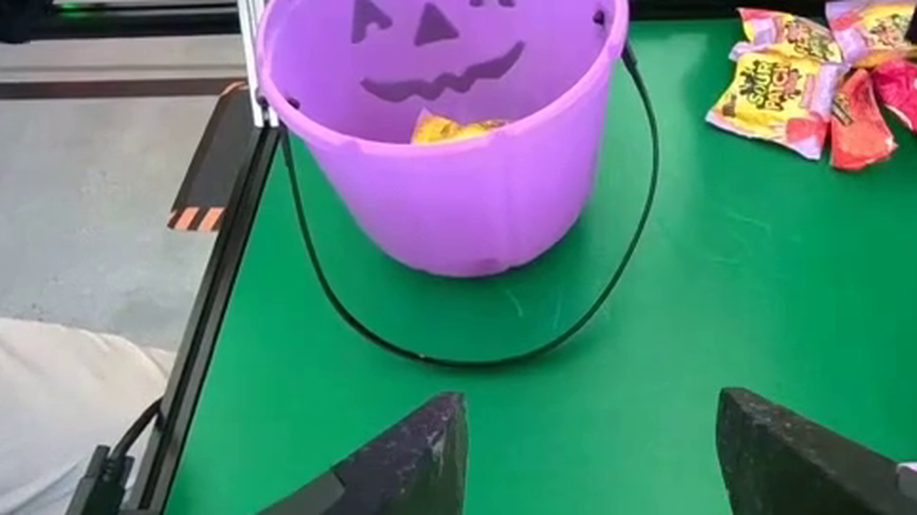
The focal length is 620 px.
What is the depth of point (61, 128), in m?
1.646
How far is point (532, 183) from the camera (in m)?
0.285
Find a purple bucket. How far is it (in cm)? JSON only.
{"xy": [475, 52], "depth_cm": 39.2}
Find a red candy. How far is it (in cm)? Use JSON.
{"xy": [914, 95], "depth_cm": 40.2}
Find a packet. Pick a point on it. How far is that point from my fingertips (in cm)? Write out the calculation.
Where the fingertips would meet: pixel (588, 426), depth ≈ 10.9 cm
Packet: pixel (773, 105), depth ≈ 40.7 cm
Ahead = object depth − fingertip depth = 40.7 − 10.9 = 29.8 cm
Right of the fingertips ≈ 15.2 cm
Down from the fingertips ≈ -16.2 cm
Distance = √(ahead² + right² + down²) = √(29.8² + 15.2² + (-16.2)²) = 37.2 cm
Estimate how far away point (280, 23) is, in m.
0.299
